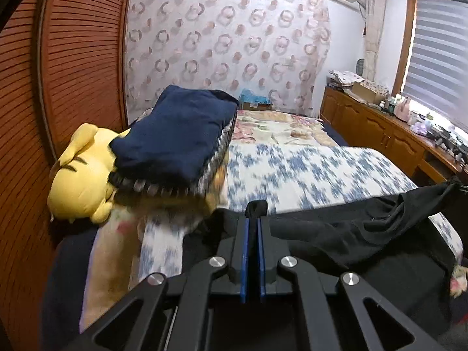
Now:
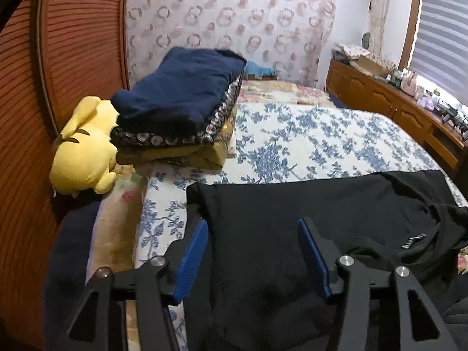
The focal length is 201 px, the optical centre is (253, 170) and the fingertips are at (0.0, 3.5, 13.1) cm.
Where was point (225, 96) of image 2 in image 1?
[217, 144]
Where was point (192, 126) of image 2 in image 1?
[185, 180]
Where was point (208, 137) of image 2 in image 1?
[200, 192]
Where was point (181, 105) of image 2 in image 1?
[175, 157]
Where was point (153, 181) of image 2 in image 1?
[149, 225]
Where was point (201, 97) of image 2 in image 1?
[194, 148]
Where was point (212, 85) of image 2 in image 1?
[204, 134]
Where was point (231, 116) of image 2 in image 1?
[223, 164]
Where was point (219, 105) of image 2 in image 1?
[211, 155]
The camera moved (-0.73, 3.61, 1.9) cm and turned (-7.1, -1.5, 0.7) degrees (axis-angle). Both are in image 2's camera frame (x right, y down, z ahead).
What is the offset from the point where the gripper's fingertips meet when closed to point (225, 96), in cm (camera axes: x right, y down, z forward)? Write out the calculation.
In image 1: (217, 144)
Lens distortion: too large to triangulate
Depth: about 32.1 cm
Right of the camera: about -4.7 cm
Down from the camera: about -12.5 cm
From the fingertips = (right, down, depth) - fingertips = (-4.7, -12.5, 32.1) - (0.0, 3.5, 13.1) = (-4.7, -16.0, 19.0) cm
Between the fingers? no
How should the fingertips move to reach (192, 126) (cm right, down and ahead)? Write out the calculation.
In image 1: (185, 180)
Lens distortion: too large to triangulate
Depth: about 23.7 cm
Right of the camera: about -7.6 cm
Down from the camera: about -5.5 cm
From the fingertips = (right, down, depth) - fingertips = (-7.6, -5.5, 23.7) - (0.0, 3.5, 13.1) = (-7.6, -9.0, 10.6) cm
Between the fingers? no
